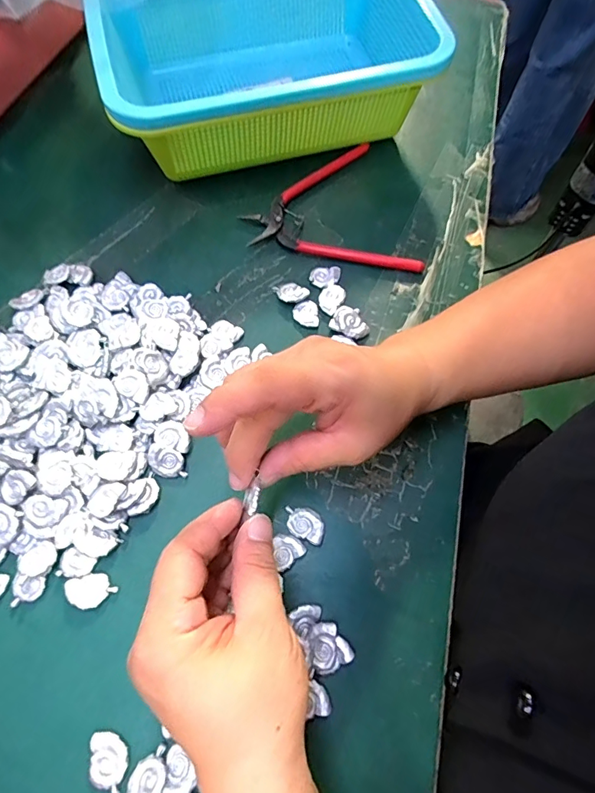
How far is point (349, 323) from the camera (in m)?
0.330
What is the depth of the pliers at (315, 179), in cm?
37.5
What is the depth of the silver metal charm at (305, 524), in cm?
27.8
